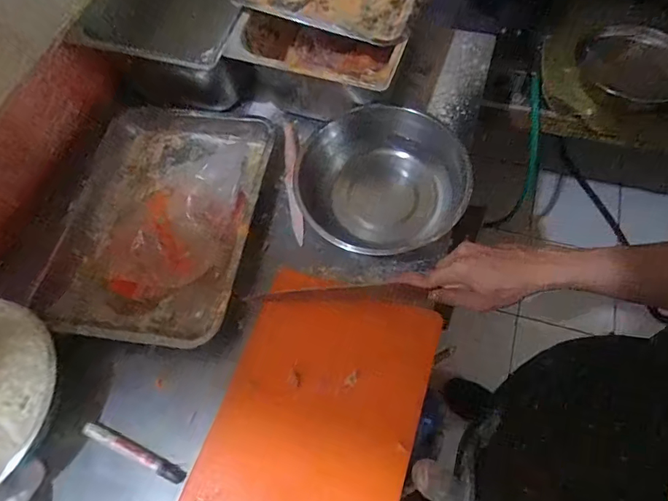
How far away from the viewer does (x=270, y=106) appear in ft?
2.582

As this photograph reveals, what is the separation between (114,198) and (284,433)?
46.4 centimetres

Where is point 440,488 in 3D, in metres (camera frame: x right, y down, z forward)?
(0.111, 0.245, 0.472)

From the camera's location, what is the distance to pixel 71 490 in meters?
0.592

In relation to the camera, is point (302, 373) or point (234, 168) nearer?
point (302, 373)

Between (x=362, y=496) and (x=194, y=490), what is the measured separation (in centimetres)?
20.0

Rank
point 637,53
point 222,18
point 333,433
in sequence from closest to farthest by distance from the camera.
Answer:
point 333,433
point 222,18
point 637,53

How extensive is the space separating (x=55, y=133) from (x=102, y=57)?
0.140 m

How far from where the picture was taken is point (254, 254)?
67.0 cm

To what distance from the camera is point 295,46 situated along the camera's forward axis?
0.738 meters

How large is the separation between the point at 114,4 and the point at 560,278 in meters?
0.776

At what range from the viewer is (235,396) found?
0.604 metres

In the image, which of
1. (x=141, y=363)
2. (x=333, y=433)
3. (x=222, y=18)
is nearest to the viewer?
(x=333, y=433)

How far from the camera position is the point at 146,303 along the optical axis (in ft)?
2.217

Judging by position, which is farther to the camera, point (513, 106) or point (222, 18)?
point (513, 106)

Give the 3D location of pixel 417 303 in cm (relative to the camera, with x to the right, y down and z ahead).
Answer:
(11.0, 6.8, 58.6)

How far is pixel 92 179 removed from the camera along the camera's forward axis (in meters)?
0.764

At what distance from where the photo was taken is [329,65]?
29.75 inches

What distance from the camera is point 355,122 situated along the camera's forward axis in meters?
0.698

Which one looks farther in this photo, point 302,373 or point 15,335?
point 15,335

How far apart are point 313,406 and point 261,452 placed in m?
0.082

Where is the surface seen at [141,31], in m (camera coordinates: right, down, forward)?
(-0.320, -0.368, 0.764)

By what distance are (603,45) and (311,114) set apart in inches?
26.41
